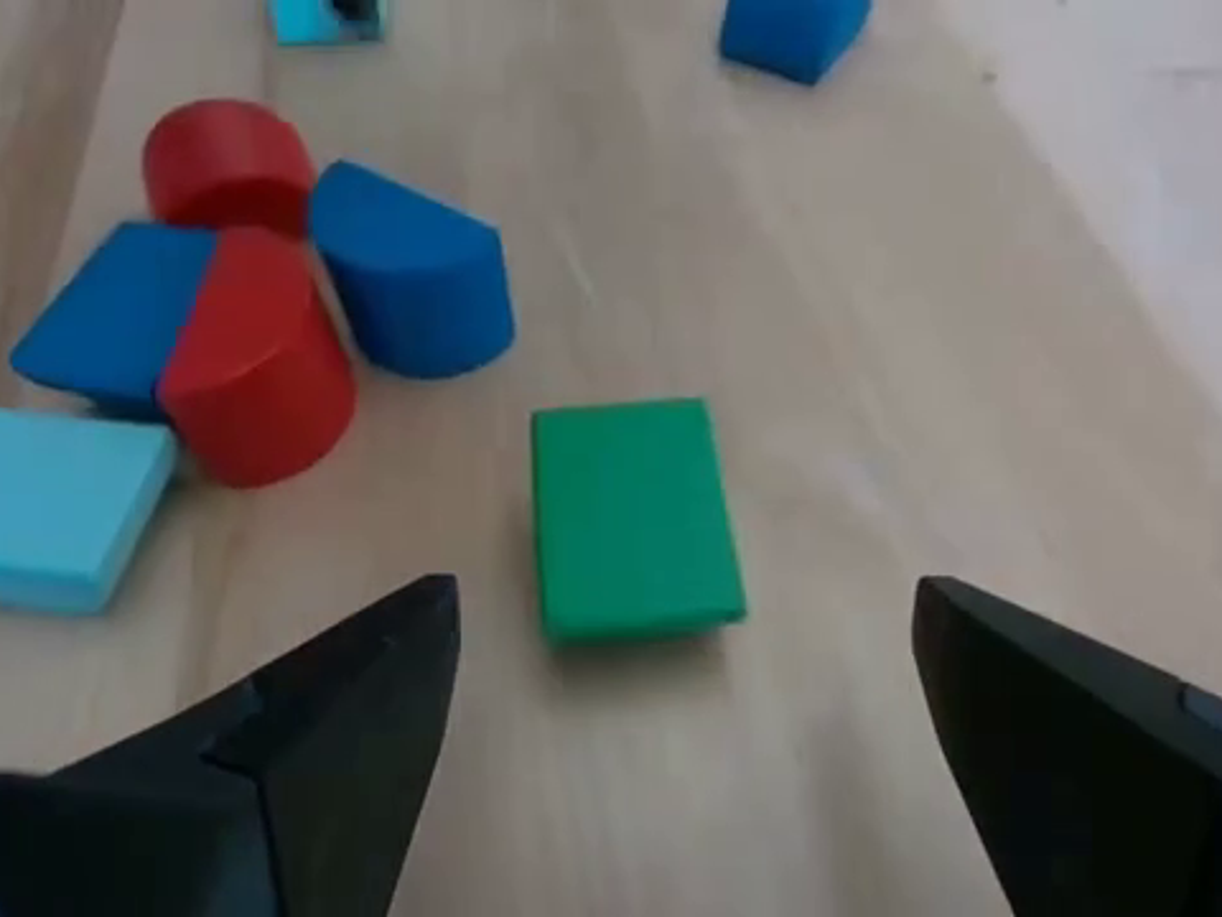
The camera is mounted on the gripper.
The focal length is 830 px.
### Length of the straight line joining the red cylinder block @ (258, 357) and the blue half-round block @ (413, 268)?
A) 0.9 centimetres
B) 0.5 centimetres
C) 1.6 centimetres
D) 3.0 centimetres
D) 3.0 centimetres

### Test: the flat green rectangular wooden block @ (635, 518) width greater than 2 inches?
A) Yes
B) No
B) No

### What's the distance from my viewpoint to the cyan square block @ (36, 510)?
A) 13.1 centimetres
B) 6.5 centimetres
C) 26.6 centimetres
A) 13.1 centimetres

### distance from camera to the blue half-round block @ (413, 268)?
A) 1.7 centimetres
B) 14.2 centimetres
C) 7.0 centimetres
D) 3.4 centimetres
B) 14.2 centimetres

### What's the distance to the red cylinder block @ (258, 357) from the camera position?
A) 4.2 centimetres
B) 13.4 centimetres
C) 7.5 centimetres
B) 13.4 centimetres

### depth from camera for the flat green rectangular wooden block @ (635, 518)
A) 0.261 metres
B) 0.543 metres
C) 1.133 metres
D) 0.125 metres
D) 0.125 metres

